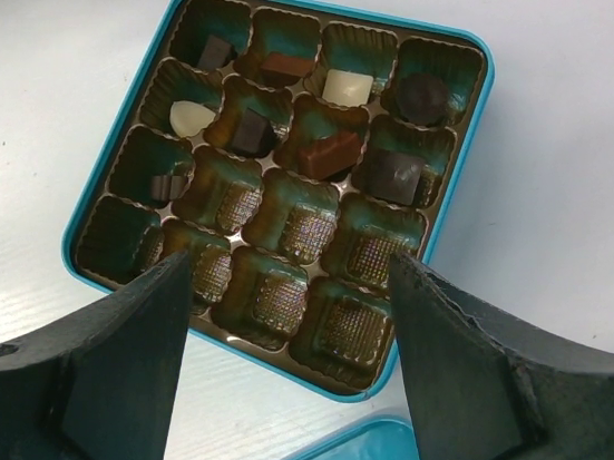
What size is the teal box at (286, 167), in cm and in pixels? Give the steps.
Real size ≈ 18.1 cm
Opposite edges: (210, 341), (357, 10)
Size in the image = √((357 − 210)² + (341 − 10)²) = 362 px
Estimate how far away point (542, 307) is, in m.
0.25
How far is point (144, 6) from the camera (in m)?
0.36
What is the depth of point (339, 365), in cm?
25.3
